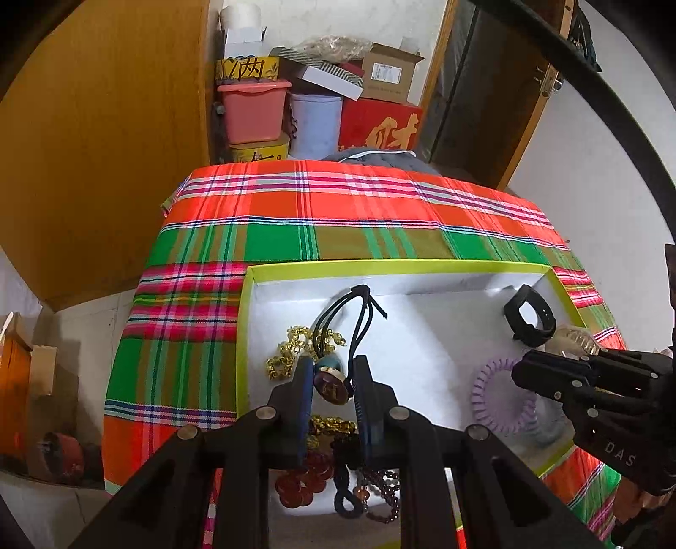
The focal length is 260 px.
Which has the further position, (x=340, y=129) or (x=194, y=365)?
(x=340, y=129)

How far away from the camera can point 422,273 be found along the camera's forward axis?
0.565ft

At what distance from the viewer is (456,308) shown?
0.597ft

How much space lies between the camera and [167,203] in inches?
11.93

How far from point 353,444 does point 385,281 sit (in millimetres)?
105

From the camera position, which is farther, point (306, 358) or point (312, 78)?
point (312, 78)

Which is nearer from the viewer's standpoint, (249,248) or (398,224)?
(249,248)

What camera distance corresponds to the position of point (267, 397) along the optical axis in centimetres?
12.7

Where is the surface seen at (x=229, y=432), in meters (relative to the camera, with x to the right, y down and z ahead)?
(-0.034, 0.045, 0.071)

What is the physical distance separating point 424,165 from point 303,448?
0.98 meters

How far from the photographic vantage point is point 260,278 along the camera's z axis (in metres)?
0.15

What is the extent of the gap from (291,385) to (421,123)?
126.3 cm

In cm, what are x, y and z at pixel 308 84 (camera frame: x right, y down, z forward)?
(-8.8, -69.2, 64.1)

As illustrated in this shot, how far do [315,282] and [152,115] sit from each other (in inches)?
21.22

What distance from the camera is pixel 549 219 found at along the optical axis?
1303 millimetres

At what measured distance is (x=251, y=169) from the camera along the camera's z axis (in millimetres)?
269

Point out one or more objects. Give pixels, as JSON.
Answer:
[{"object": "wooden cabinet", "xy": [105, 126]}, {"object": "cord", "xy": [359, 312]}, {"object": "purple spiral hair tie", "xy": [494, 397]}, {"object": "gold chain", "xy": [287, 355]}]

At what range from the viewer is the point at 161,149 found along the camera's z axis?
0.41m
